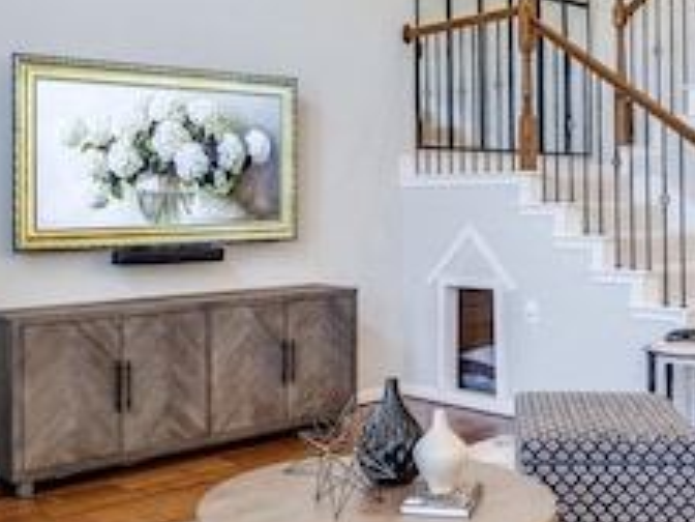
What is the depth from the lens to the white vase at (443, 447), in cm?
238.7
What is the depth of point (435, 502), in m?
2.361
